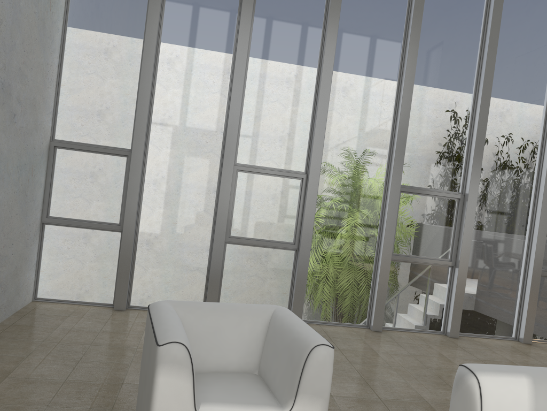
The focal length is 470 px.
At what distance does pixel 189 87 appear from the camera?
4.90 meters

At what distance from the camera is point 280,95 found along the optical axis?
5042 millimetres

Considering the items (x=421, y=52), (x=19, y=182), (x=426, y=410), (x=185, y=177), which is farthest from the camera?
(x=421, y=52)

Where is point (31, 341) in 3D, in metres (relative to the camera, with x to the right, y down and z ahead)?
(-1.87, 1.05, 3.66)

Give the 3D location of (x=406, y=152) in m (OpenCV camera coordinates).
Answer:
(1.48, -0.59, 5.27)

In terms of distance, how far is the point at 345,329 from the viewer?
5.12m

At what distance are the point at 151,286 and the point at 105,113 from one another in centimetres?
182

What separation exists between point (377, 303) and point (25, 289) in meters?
3.57

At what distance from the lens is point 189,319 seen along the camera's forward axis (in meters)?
2.52

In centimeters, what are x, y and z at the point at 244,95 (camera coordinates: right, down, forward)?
(-30, -116, 499)

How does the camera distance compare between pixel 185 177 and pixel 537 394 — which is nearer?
pixel 537 394

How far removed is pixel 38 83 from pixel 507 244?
17.1 feet

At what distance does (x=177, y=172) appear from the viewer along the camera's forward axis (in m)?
4.92

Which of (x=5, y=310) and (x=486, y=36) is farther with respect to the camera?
(x=486, y=36)

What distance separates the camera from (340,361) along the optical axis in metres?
4.07

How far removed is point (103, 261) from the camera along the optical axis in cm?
485

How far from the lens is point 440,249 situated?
212 inches

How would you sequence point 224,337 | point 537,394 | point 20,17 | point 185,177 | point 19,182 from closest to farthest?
point 537,394
point 224,337
point 20,17
point 19,182
point 185,177

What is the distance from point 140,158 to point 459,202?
3.53 meters

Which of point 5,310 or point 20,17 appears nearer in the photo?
point 20,17

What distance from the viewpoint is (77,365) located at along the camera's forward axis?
131 inches

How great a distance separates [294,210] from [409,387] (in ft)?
7.05

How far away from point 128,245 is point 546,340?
16.2ft
